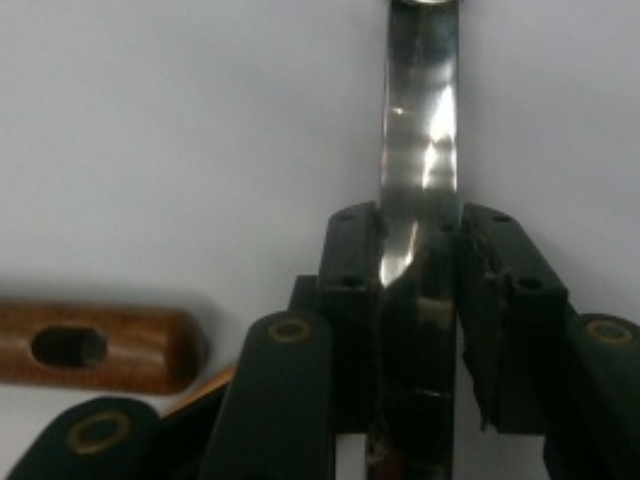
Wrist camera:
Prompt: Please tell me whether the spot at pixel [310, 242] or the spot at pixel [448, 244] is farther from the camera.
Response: The spot at pixel [310, 242]

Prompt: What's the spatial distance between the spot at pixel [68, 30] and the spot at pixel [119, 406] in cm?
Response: 11.3 cm

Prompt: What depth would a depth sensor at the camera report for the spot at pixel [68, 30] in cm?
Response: 14.0 cm

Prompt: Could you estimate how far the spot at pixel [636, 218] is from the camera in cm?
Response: 11.7 cm

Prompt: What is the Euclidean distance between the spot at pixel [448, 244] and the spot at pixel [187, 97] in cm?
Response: 7.7 cm

